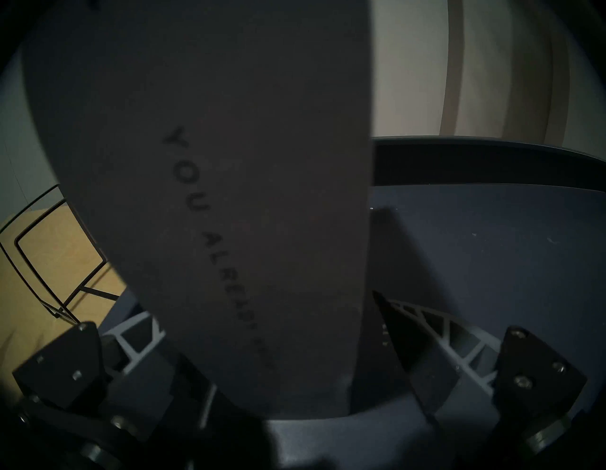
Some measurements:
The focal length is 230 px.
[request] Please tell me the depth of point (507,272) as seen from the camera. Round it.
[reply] It's about 6 in away.
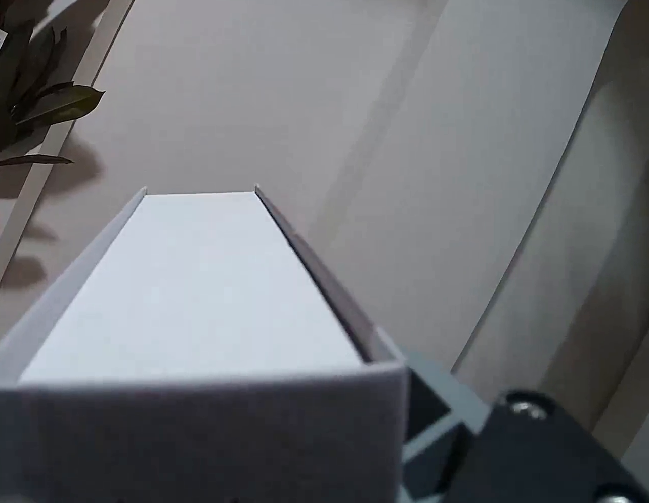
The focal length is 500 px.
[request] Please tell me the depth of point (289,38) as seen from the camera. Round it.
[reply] It's about 55 in away.
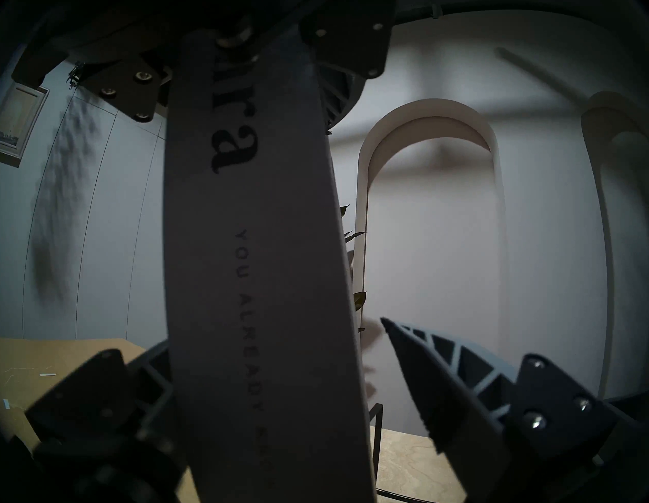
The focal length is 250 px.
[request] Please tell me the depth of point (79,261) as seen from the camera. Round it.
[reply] It's about 59 in away.
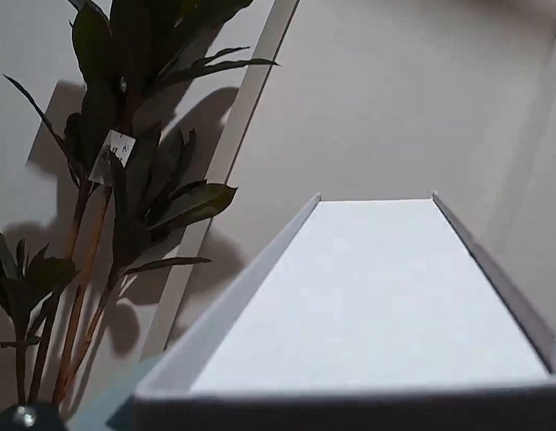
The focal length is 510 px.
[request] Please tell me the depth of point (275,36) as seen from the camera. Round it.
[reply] It's about 58 in away.
